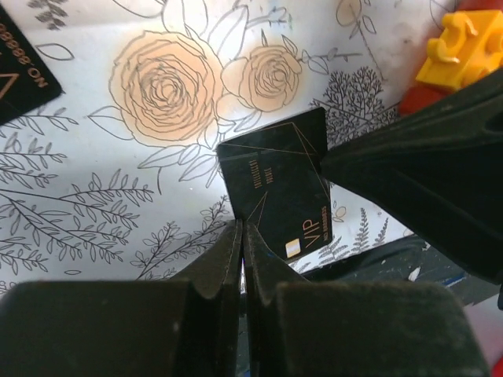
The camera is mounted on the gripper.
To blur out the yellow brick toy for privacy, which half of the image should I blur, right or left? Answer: right
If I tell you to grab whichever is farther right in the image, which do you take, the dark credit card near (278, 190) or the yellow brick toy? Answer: the yellow brick toy
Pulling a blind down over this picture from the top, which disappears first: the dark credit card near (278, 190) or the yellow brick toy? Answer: the yellow brick toy
